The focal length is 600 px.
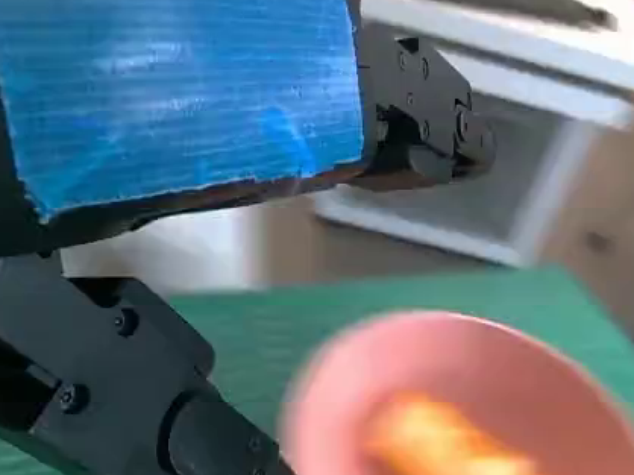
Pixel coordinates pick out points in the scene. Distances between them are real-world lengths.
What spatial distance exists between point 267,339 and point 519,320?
229 millimetres

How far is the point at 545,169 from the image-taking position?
1.507 meters

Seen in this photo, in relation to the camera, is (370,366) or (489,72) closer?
(370,366)

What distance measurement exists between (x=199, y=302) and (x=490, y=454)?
0.248 meters

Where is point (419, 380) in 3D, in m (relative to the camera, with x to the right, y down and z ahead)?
(0.065, 0.091, 0.372)

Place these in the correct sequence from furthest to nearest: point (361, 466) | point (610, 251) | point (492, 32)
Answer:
1. point (610, 251)
2. point (492, 32)
3. point (361, 466)

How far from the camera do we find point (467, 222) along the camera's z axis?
176.1 cm

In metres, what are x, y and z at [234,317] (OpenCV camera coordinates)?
(-0.063, 0.063, 0.466)

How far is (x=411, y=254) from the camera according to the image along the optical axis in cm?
182.2

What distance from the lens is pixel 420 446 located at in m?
0.333

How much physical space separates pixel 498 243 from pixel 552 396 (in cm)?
140.2

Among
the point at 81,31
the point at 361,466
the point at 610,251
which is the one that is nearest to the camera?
the point at 81,31

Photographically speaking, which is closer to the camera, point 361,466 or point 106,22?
point 106,22

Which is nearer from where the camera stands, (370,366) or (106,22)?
(106,22)

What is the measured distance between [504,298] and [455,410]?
19.5 centimetres

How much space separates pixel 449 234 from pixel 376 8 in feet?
2.606

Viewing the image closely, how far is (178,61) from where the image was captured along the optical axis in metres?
0.063

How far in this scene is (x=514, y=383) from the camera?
1.218 ft

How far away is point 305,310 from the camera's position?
48.6cm

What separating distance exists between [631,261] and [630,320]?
0.345 metres

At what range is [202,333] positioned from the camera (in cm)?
44.7

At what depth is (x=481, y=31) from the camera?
117.4 centimetres

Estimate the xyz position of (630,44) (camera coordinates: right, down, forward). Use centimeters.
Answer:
(66.9, -41.2, 123.2)
